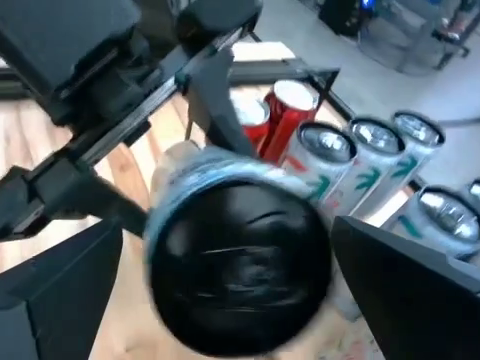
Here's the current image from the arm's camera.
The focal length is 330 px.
Query: Say whether the slim can at (373, 134) is less than 400 mm from the pincer tips.
Result: yes
Query: Give me the depth of the silver can at (318, 158). Reply in plain English.
Result: About 260 mm.
Query: How far does the silver can at (318, 158) sit to either side of the jaws? Reply in plain English.
Result: 80 mm right.
Query: my fingertips and the tall can at (438, 220), less than 100 mm apart?
Result: no
